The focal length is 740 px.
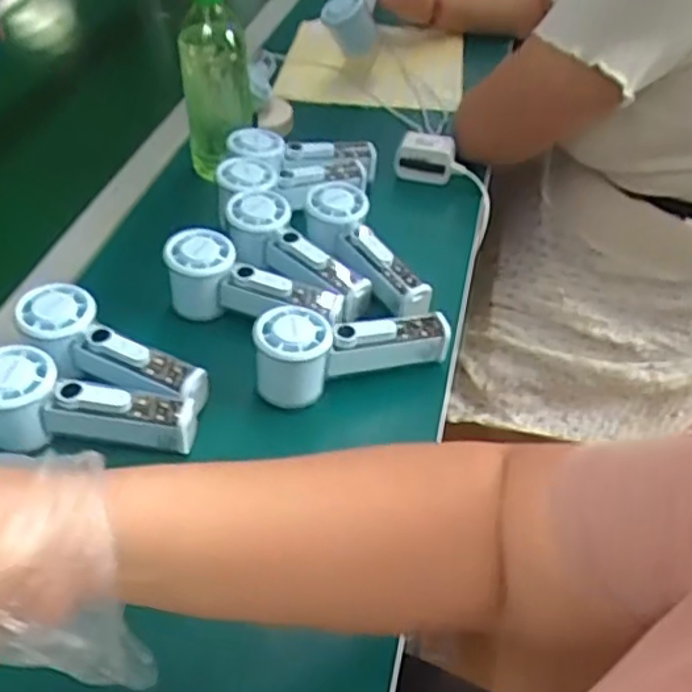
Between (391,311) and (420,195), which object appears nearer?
(391,311)

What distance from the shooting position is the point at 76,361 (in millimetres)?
549

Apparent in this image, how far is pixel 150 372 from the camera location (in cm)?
53.4

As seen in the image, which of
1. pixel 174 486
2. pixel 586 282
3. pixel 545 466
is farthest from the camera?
pixel 586 282

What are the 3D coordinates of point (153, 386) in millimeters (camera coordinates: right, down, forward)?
(-139, 29, 531)

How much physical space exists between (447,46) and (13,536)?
3.429 feet

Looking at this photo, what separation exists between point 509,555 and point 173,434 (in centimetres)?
26.0

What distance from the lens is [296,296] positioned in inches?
23.33

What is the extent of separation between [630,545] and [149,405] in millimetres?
333

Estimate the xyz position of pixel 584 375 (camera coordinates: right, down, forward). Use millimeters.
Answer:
(296, 37, 912)

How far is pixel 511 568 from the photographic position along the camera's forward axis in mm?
329

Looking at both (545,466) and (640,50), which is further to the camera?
(640,50)

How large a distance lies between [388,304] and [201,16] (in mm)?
335

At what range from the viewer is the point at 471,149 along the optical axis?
88.2cm

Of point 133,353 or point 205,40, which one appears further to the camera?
point 205,40

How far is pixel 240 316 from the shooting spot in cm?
61.9

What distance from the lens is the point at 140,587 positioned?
11.72 inches

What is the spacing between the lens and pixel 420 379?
61.6 cm

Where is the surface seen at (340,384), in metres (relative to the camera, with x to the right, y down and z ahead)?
(-0.005, 0.032, 0.611)

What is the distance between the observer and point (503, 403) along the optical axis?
93.7 cm

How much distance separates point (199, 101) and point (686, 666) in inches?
24.92

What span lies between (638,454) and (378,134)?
66.0 cm

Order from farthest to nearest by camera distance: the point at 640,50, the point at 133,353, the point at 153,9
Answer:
the point at 153,9 → the point at 640,50 → the point at 133,353
